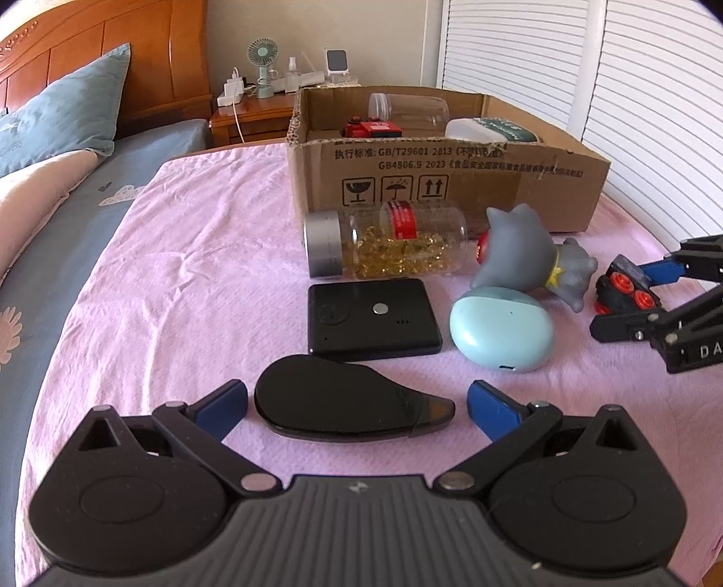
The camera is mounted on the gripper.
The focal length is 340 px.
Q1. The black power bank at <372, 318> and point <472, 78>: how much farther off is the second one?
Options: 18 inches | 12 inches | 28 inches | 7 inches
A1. 28 inches

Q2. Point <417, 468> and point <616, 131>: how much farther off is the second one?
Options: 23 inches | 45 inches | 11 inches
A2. 11 inches

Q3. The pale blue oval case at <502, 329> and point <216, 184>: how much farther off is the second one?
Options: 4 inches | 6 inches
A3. 6 inches

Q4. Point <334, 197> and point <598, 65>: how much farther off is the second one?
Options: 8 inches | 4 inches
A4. 8 inches

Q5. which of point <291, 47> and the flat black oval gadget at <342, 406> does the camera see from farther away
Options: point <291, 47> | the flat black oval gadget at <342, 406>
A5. point <291, 47>

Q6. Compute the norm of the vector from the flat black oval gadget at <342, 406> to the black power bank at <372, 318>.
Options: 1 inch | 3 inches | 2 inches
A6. 2 inches

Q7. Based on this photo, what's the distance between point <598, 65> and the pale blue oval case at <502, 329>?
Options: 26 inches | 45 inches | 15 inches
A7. 26 inches

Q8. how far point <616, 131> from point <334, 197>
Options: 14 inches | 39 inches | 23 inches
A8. 23 inches

